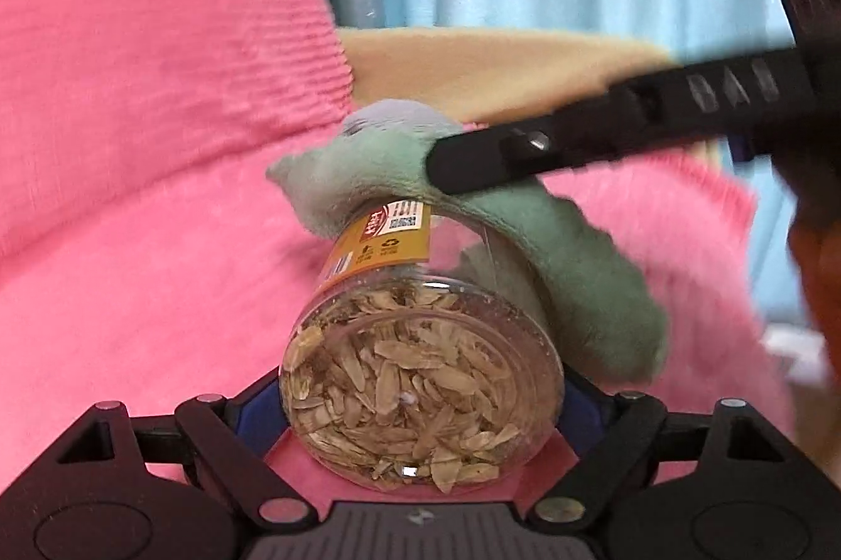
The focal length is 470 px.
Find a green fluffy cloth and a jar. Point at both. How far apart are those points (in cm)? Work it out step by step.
Green fluffy cloth: pixel (605, 325), depth ~ 13.7 cm
Jar: pixel (421, 370), depth ~ 11.0 cm
Offset in the image plane ~ 5.8 cm
Depth offset = 13.7 - 11.0 = 2.7 cm
Total distance = sqrt(offset in the image plane**2 + depth offset**2) = sqrt(5.8**2 + 2.7**2) = 6.4 cm
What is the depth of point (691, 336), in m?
0.24
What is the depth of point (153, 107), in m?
0.42
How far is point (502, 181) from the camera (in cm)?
13.3
